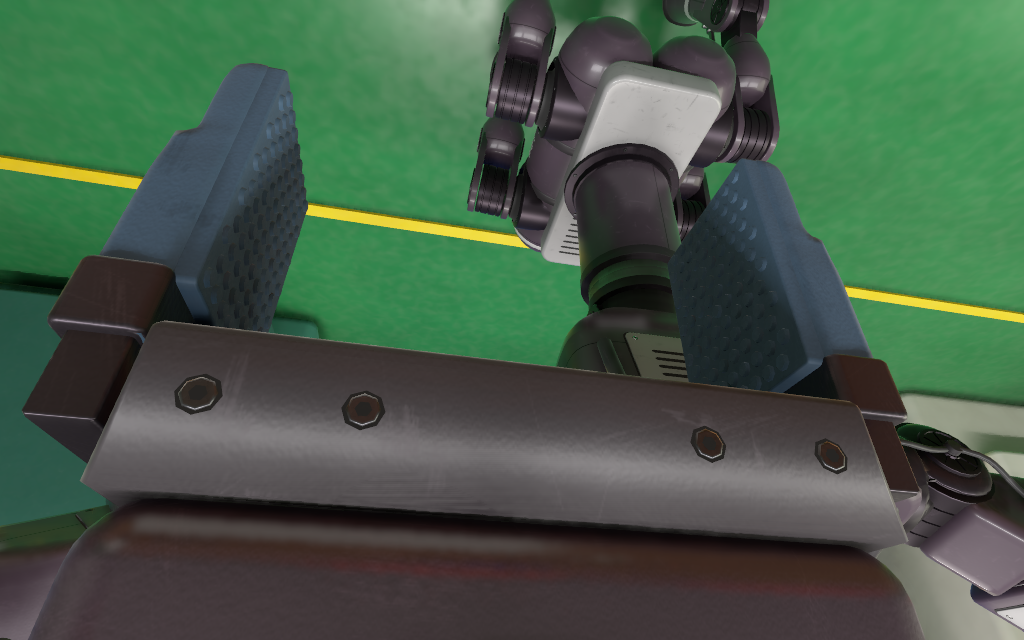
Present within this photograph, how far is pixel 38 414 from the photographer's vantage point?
0.062 meters

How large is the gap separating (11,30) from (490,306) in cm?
162.4

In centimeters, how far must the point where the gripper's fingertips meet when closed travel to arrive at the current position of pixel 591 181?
79.5

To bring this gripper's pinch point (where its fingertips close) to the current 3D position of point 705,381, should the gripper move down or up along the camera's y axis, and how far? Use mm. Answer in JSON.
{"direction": "down", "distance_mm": 46}

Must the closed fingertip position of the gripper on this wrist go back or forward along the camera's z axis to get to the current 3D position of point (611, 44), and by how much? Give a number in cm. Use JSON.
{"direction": "forward", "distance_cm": 68.6}

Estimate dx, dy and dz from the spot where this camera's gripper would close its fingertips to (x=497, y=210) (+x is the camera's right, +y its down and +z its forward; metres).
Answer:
(-0.028, -0.183, 0.940)

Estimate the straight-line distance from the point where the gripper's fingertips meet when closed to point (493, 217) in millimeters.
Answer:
1756

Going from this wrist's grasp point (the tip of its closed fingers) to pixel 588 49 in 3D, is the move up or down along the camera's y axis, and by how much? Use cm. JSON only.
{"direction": "up", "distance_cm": 37.5}

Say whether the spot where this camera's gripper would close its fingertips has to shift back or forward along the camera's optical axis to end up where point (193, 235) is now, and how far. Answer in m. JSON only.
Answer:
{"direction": "back", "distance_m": 0.048}

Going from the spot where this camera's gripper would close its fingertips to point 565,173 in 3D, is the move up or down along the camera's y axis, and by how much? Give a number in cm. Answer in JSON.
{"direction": "up", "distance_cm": 23.0}

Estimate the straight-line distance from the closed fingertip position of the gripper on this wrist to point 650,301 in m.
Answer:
0.645

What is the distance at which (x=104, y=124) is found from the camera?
1.563 meters

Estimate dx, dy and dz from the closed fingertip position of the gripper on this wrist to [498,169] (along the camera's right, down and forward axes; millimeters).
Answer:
(-26, -261, 932)

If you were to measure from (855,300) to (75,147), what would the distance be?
110.65 inches

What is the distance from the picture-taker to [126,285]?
2.79 inches

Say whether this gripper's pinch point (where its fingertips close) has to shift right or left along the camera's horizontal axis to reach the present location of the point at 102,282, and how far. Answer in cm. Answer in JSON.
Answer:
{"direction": "left", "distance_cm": 5.3}

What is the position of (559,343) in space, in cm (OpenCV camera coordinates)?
(22.1, 10.9, 253.0)

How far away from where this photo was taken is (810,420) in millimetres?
75

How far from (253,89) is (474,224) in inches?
71.24

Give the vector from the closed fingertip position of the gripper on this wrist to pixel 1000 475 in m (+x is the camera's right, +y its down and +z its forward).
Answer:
(0.516, 0.196, 0.447)
